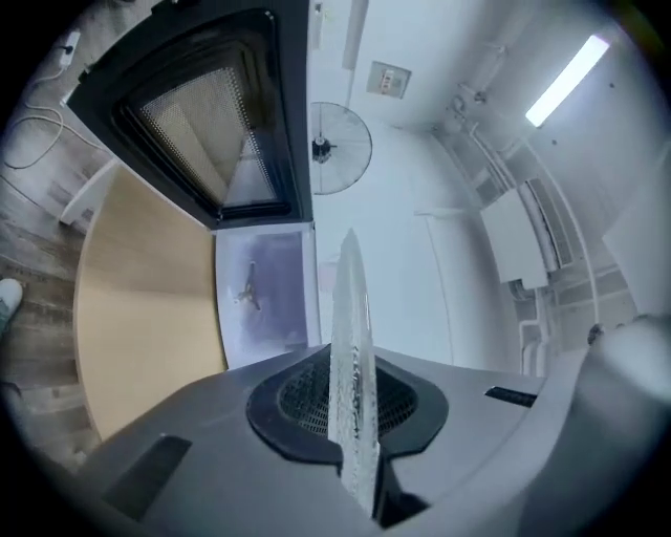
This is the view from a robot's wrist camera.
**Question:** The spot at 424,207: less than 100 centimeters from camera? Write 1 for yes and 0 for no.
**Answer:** 0

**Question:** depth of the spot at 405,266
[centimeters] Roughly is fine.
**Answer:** Maybe 140 centimeters.

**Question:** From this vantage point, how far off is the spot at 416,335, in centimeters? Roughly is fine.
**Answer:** It's 122 centimeters away.

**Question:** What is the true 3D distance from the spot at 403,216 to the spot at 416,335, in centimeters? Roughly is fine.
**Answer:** Looks like 117 centimeters.

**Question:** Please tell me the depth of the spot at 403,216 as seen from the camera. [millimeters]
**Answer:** 1565 millimeters or so.

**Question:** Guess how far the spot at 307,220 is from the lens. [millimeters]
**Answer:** About 324 millimeters.

